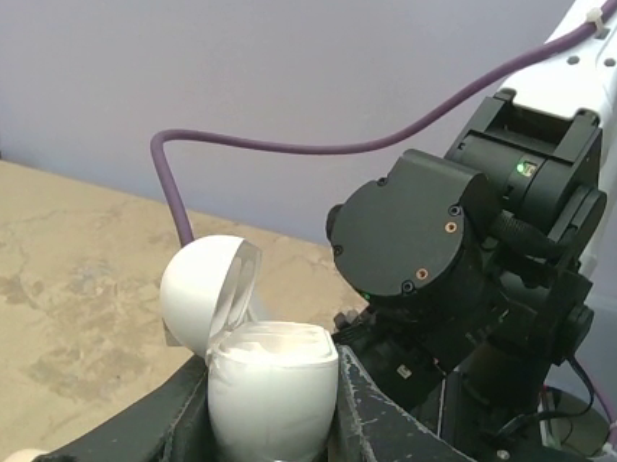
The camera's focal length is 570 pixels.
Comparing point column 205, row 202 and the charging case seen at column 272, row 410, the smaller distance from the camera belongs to the charging case seen at column 272, row 410.
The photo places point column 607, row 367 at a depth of 57.9 cm.
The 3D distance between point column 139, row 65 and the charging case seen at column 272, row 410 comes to 77.8 cm.
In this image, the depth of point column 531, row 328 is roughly 41.4 cm.
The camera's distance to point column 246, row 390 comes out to 10.1 cm.
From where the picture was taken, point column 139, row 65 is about 79.6 cm away.
